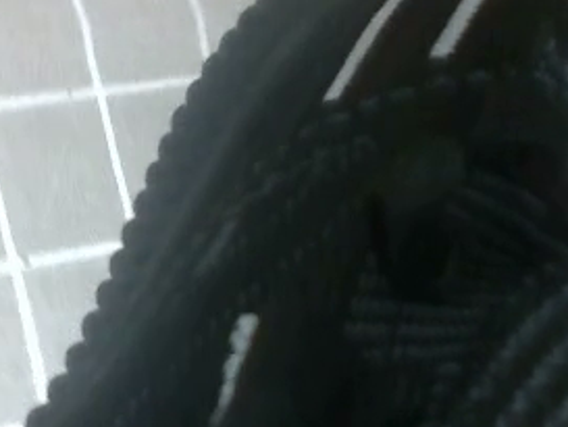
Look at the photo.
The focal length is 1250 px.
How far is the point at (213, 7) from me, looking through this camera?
Roughly 16.2 inches.
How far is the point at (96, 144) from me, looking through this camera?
Roughly 15.0 inches.
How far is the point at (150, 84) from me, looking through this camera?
Roughly 15.5 inches.
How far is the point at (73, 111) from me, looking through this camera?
Roughly 15.0 inches.
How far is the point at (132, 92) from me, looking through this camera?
Roughly 15.4 inches.
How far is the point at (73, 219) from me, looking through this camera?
Roughly 14.7 inches.
